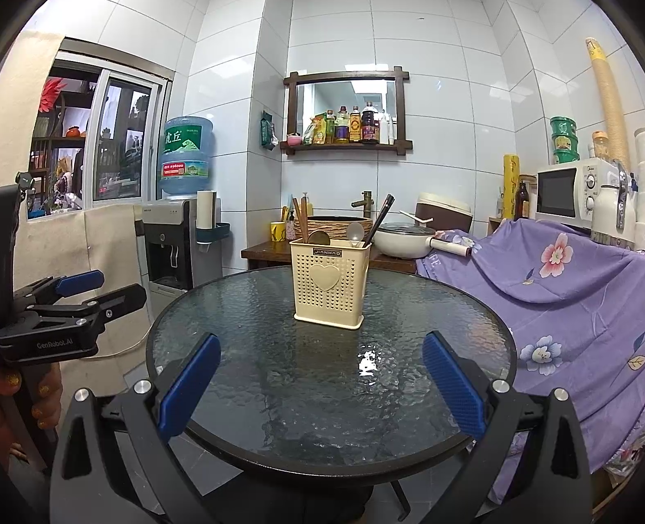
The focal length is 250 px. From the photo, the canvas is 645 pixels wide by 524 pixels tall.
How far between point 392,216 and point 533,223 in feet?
2.64

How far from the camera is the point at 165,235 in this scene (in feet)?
3.32

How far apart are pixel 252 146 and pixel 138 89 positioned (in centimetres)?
79.9

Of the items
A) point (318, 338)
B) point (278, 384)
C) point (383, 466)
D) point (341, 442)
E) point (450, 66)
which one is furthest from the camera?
point (450, 66)

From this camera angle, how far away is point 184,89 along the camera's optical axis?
111.3 centimetres

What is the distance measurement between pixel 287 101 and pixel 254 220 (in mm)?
833

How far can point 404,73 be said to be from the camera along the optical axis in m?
1.14

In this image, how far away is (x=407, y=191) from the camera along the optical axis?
135.9 centimetres

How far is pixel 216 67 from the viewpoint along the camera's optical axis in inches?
41.21

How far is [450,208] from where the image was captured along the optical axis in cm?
109.1

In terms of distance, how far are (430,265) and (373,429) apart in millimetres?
846

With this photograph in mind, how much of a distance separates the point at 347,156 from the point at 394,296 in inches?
41.02

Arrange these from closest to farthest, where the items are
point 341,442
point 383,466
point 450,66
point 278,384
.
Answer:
point 383,466
point 341,442
point 278,384
point 450,66

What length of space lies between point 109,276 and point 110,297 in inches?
44.96

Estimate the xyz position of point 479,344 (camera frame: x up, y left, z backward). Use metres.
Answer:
(-0.154, -0.293, -0.385)

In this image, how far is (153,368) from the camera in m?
0.29

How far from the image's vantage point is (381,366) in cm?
35.3

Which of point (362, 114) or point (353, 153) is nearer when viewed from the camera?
point (362, 114)

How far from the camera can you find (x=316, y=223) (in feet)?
3.55

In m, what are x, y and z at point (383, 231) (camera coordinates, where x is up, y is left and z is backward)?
(0.128, -0.252, -1.026)

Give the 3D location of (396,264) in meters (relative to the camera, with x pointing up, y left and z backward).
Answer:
(-0.010, -0.301, -1.000)

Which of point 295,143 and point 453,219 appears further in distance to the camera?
point 295,143
